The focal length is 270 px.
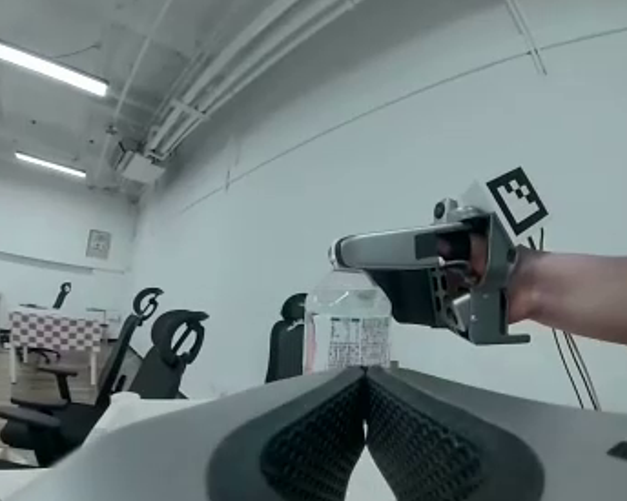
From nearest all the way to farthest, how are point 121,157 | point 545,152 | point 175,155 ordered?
point 545,152, point 121,157, point 175,155

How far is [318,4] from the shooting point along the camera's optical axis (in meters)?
1.283

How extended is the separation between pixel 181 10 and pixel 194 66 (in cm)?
57.8

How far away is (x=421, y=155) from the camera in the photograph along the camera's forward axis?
1190 mm

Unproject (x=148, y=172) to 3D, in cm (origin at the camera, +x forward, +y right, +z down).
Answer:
(391.2, -254.1, -114.7)

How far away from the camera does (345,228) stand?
4.833 feet

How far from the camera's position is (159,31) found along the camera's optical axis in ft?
7.394

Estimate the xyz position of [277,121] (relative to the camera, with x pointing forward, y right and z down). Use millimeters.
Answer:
(2119, -311, -1043)

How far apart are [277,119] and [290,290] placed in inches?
54.26

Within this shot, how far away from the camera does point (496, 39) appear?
93.4 cm

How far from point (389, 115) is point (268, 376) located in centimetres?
154.8

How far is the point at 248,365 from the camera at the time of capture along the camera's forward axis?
1984 millimetres

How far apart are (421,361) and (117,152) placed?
15.048 feet

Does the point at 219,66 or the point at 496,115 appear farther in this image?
the point at 219,66

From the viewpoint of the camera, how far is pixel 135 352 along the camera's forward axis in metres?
4.574

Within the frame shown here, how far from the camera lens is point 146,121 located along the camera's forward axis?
137.89 inches

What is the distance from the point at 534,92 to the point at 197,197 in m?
3.183

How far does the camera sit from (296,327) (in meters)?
1.477

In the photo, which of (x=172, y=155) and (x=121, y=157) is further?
(x=172, y=155)

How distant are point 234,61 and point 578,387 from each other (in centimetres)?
288.5

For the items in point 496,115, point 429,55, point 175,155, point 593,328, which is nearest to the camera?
point 593,328

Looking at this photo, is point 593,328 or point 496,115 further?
point 496,115

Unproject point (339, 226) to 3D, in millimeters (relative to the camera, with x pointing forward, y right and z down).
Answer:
(1505, 143, -130)
